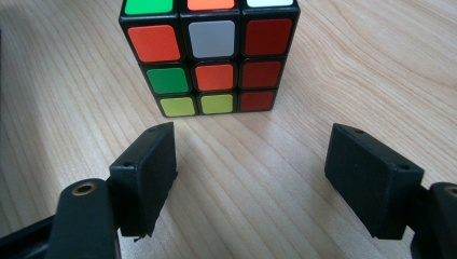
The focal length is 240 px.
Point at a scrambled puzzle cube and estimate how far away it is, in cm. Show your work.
Position in the image: (210, 45)
Edges: (136, 58), (286, 58)
Apparent size = 286 - 136 = 150 px
Real size ≈ 5.3 cm
Distance from the camera = focal length × real size / apparent size = 240 × 5.3 / 150 = 8.5 cm
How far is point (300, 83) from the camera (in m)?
0.128
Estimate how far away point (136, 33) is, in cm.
7.3
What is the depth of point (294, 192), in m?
0.100
